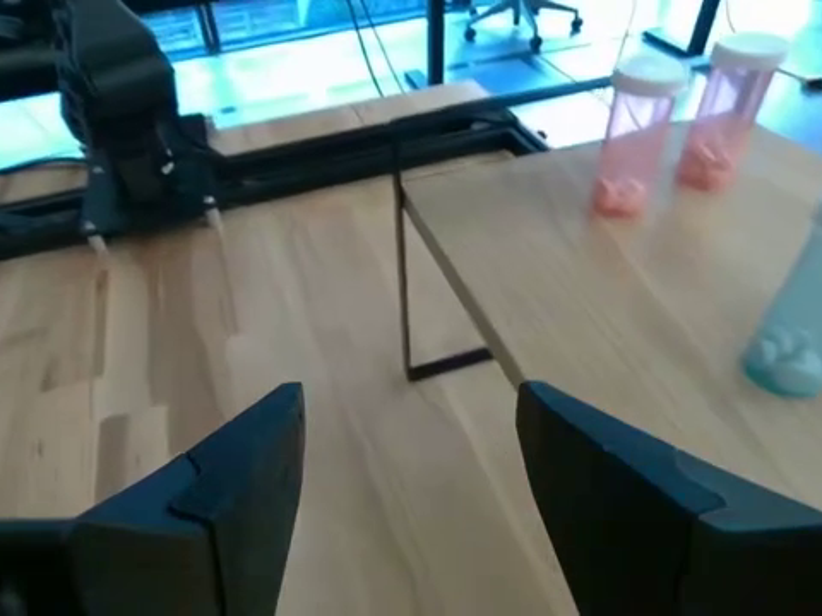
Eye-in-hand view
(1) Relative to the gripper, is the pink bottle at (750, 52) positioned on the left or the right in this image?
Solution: Right.
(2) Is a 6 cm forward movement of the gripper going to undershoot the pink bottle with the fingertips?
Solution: Yep.
